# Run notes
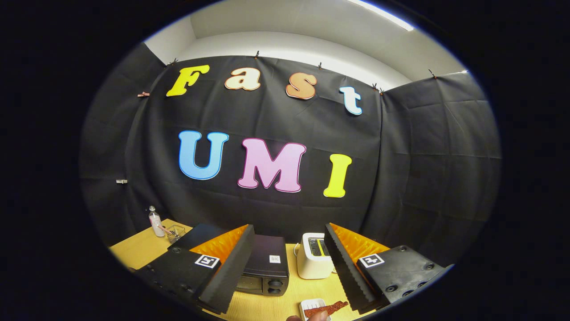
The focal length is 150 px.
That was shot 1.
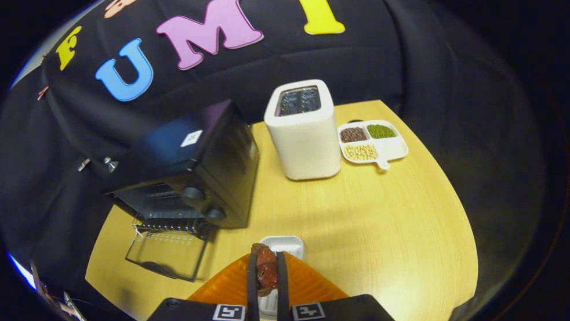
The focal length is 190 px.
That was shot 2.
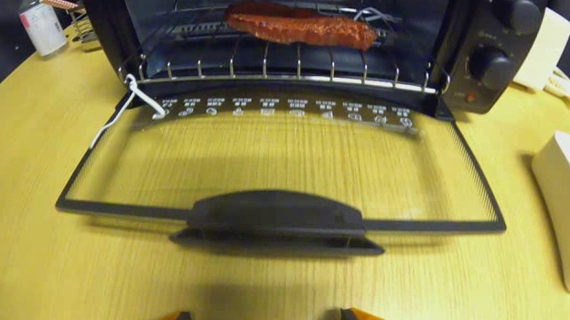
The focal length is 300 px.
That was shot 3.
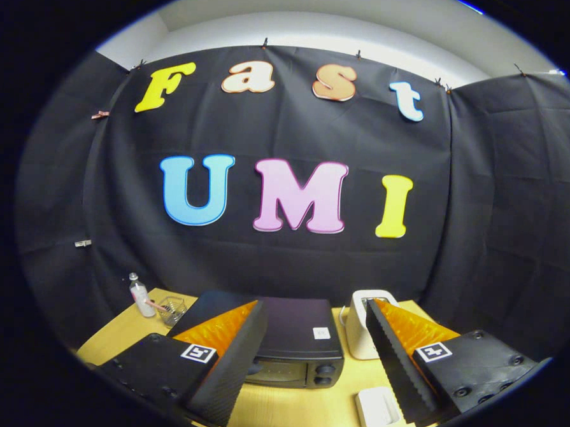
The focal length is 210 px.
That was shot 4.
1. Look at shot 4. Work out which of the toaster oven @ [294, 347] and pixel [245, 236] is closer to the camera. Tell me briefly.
The toaster oven @ [294, 347] is closest.
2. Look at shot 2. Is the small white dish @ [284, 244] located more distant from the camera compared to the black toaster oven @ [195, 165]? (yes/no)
yes
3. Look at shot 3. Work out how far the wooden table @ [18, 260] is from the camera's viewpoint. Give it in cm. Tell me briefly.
The depth is 16.1 cm.
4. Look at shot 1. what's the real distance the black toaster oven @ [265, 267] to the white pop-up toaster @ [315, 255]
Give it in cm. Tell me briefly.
About 18.9 cm.
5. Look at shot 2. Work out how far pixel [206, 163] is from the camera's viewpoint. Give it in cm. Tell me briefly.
Looks like 24.9 cm.
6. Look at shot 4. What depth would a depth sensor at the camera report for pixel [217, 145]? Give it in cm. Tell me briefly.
About 80.1 cm from the camera.
